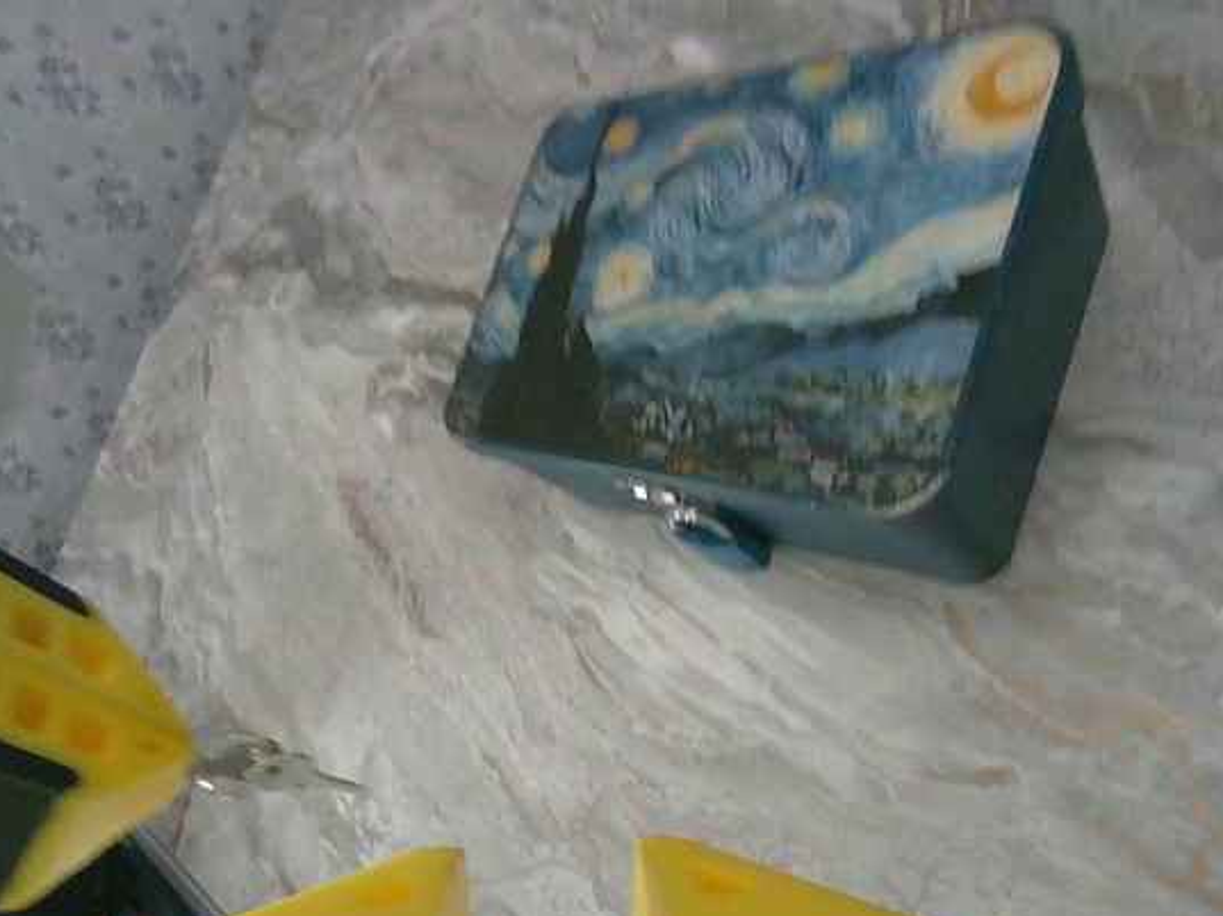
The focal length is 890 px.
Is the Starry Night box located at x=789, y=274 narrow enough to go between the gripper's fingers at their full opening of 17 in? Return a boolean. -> true
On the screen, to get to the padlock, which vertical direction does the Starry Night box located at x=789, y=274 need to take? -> down
